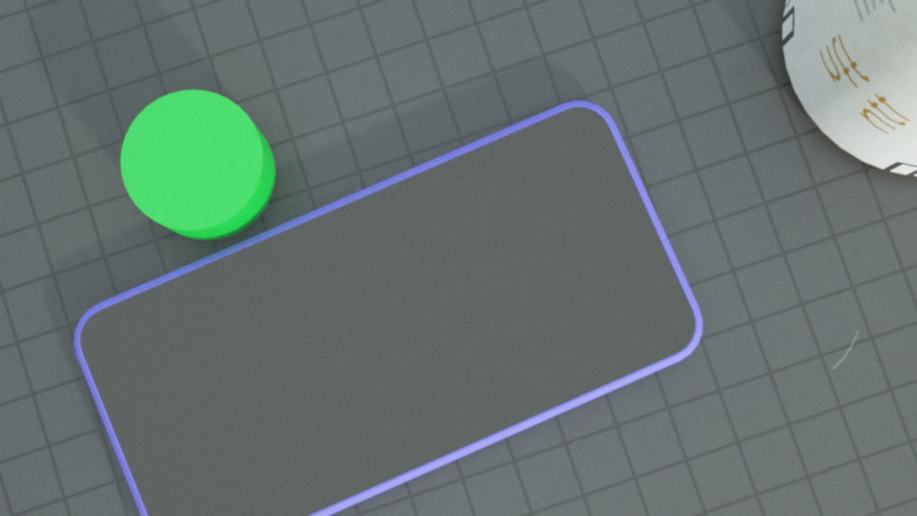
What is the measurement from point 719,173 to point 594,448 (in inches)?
3.12

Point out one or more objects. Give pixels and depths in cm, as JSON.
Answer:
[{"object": "phone", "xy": [392, 327], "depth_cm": 31.9}]

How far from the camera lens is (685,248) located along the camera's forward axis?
0.33 m

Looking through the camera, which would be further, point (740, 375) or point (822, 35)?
point (740, 375)

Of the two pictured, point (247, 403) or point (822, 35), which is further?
point (247, 403)

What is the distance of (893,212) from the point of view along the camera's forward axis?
330 millimetres

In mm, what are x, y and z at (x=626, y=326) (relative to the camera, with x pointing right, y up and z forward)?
(43, -17, 319)

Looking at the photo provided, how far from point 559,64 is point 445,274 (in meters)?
0.07

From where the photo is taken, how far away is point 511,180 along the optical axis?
0.32m

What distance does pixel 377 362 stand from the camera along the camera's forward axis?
1.044 ft

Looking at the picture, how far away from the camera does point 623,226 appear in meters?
0.32

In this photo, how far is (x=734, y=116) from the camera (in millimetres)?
333

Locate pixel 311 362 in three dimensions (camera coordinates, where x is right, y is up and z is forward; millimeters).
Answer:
(-37, -26, 318)

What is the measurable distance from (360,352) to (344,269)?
22mm

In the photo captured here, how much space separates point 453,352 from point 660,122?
82mm

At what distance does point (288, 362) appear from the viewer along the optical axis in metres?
0.32

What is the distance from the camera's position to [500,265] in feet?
1.05

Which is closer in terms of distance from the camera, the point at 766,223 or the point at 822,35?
the point at 822,35
